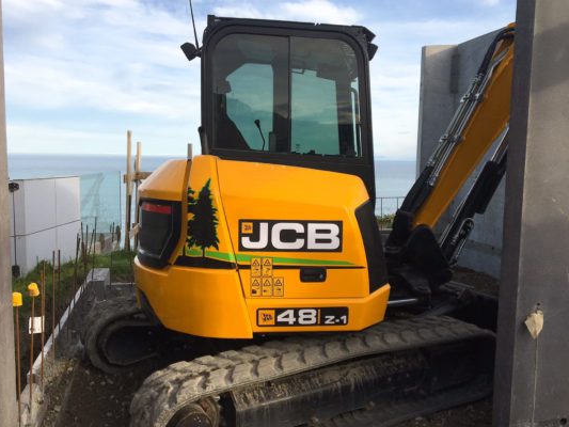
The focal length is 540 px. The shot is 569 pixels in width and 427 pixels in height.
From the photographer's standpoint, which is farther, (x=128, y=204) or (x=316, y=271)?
(x=128, y=204)

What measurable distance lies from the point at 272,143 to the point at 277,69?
503 mm

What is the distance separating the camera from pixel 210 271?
321 cm

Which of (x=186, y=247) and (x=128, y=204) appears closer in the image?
(x=186, y=247)

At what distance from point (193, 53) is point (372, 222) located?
1.69 metres

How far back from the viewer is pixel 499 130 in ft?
14.2

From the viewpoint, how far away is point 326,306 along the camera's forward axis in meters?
3.36

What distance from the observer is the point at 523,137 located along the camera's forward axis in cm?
296

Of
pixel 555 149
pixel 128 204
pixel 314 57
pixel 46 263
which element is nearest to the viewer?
pixel 555 149

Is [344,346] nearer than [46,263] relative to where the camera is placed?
Yes

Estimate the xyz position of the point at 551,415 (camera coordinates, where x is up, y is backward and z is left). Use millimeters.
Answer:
(-1181, -3151, -1558)

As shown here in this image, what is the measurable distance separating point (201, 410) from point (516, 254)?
2.00m

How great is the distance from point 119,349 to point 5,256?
1.95m

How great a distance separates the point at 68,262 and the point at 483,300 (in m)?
6.91

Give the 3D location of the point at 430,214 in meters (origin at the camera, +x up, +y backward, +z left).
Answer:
(0.00, -4.41, -1.19)

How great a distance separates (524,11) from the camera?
2.94 meters

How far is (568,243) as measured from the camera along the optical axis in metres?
3.08

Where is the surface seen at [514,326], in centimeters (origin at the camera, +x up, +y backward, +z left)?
(-64, -306, -130)

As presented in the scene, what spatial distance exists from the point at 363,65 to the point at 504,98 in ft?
4.25

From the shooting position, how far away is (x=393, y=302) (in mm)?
4065

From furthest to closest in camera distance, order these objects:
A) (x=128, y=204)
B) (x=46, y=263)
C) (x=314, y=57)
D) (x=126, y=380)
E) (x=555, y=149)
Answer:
(x=128, y=204) → (x=46, y=263) → (x=126, y=380) → (x=314, y=57) → (x=555, y=149)

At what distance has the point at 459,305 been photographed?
4.56m

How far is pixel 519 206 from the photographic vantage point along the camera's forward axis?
300 centimetres
